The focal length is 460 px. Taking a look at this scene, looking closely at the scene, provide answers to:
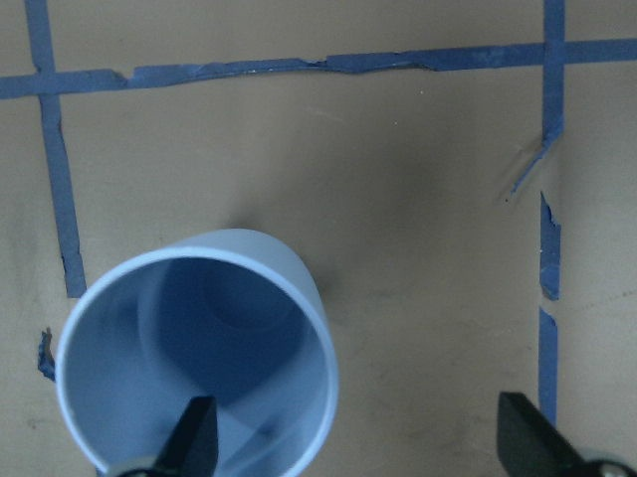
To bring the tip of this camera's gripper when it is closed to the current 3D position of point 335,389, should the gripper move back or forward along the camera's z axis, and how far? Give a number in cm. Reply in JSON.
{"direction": "back", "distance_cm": 2.1}

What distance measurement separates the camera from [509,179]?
0.220m

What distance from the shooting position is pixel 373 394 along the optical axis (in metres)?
0.238

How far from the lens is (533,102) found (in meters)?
0.215

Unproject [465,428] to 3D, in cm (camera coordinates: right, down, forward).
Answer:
(7.4, 10.2, 24.2)

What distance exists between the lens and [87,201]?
22.0 centimetres

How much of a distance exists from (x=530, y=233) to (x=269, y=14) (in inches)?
6.32

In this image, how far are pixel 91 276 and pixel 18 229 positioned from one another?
41mm

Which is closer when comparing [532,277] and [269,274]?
[269,274]

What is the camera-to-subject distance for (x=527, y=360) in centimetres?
23.6

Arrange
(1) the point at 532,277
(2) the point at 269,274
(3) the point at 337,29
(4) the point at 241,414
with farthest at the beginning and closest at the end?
1. (1) the point at 532,277
2. (3) the point at 337,29
3. (4) the point at 241,414
4. (2) the point at 269,274

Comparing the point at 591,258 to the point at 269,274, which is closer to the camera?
the point at 269,274

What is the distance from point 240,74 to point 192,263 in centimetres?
9.2

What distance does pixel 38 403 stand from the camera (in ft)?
0.780

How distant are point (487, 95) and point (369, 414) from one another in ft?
0.556

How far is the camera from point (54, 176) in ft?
0.716

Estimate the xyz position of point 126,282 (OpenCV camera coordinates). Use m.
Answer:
(-0.065, 0.016, 0.151)

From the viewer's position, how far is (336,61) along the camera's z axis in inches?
8.29

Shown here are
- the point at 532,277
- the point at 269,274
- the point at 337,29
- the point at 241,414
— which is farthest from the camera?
the point at 532,277

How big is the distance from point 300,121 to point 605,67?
0.473ft

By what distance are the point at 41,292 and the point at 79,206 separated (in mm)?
49

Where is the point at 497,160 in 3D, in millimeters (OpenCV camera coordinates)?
(82, -36, 219)

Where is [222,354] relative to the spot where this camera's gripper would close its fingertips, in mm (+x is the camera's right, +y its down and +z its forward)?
(-57, -6, 49)

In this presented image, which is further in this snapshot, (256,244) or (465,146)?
(465,146)

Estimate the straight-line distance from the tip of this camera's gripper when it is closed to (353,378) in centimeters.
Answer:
7.9

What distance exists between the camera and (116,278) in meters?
0.133

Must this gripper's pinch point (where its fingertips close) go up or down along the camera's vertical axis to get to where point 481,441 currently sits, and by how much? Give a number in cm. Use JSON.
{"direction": "down", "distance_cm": 5.0}
